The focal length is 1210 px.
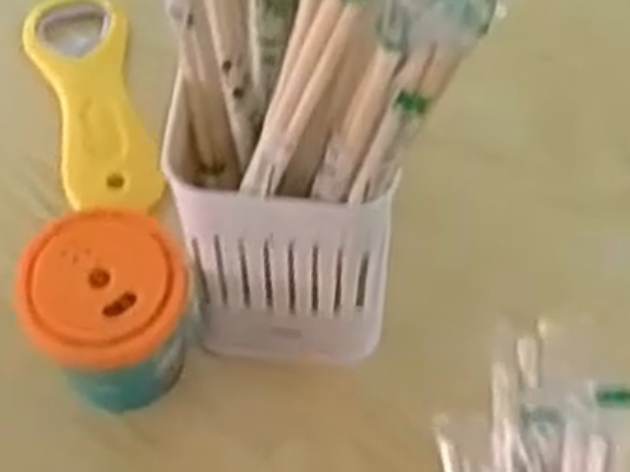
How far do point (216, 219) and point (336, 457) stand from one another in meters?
0.115

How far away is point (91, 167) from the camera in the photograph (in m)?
0.519

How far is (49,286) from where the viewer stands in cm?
42.3

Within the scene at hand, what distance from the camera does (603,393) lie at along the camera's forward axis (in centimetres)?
32.1

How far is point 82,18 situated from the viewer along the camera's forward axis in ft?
1.830

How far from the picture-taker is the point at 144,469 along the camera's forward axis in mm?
459

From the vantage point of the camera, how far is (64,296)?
422 mm

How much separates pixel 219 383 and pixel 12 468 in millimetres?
85

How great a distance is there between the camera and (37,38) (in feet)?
1.813

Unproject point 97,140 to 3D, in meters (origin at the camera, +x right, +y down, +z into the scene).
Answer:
(-0.095, -0.042, 0.525)

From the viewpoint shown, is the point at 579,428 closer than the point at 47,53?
Yes

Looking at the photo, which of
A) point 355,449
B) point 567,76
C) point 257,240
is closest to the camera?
point 257,240

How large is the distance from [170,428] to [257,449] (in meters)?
0.035

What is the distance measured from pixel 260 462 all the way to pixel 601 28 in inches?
9.99

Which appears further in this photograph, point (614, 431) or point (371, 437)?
point (371, 437)

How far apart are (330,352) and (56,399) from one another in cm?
10.9

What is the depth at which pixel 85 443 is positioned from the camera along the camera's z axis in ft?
1.522

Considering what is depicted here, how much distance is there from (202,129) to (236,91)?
0.052 metres

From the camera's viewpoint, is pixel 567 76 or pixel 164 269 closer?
pixel 164 269

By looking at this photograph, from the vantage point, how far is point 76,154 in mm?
523

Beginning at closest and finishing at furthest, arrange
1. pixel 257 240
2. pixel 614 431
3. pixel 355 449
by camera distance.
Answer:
pixel 614 431 → pixel 257 240 → pixel 355 449

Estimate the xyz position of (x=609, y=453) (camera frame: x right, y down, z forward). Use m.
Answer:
(0.077, 0.057, 0.322)

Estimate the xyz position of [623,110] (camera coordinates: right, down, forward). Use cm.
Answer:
(13.5, -5.5, 53.5)
